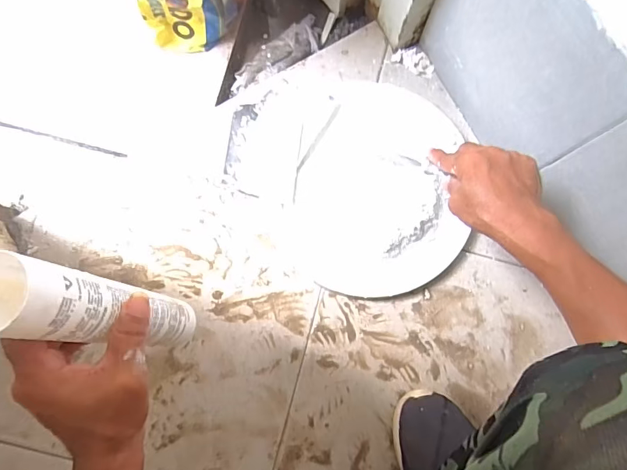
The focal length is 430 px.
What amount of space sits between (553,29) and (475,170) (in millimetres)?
155

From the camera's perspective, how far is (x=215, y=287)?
59.4 cm

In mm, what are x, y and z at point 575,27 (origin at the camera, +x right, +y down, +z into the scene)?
(241, -191, 390)

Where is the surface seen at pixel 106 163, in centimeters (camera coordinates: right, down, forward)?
(-31.8, -10.9, 67.3)

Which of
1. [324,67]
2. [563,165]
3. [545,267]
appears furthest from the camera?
[324,67]

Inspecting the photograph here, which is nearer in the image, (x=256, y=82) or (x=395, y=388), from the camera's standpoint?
(x=395, y=388)

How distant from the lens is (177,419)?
0.57 meters

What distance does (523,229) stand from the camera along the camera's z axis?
1.298ft

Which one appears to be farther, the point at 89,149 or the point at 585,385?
the point at 89,149

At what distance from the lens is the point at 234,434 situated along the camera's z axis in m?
0.56

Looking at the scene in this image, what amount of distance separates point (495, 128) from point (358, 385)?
0.40 meters

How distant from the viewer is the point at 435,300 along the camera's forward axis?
23.54 inches

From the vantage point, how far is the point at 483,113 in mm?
593

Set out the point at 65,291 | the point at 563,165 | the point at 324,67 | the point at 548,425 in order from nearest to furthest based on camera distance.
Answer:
1. the point at 548,425
2. the point at 65,291
3. the point at 563,165
4. the point at 324,67

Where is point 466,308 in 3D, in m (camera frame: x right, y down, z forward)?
(0.220, 0.106, 0.599)

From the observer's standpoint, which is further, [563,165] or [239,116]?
[239,116]

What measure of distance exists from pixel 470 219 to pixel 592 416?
0.846 ft

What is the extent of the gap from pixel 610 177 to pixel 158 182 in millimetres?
574

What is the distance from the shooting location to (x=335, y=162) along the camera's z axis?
0.60 m

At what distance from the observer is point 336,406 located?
1.886ft

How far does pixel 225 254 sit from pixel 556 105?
447 mm

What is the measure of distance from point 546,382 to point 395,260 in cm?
36.3

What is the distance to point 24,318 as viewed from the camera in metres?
0.24
